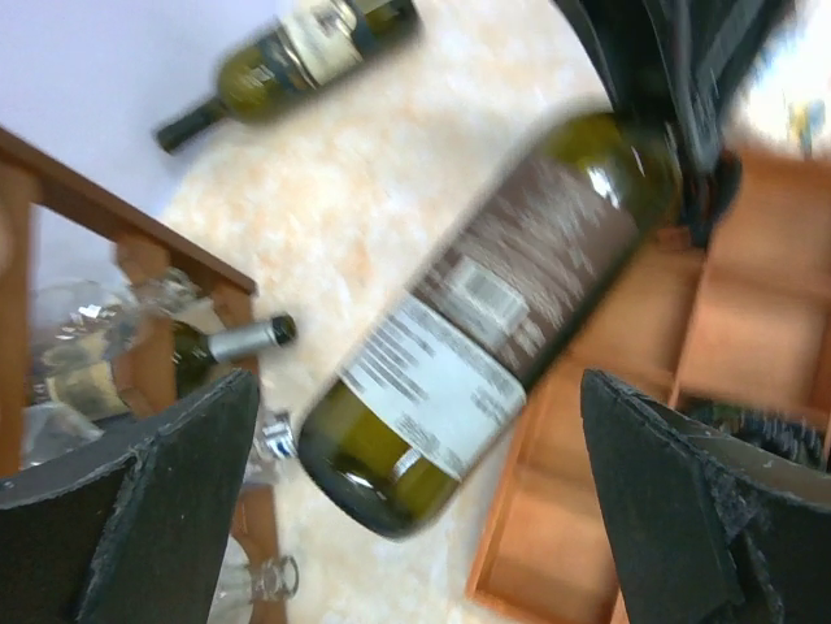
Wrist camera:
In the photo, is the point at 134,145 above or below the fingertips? above
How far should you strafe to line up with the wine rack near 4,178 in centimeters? 23.1 to the left
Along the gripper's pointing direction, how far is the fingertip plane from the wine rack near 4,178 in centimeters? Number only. 17.5
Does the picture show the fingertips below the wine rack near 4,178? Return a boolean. true
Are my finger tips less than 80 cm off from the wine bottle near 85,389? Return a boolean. true
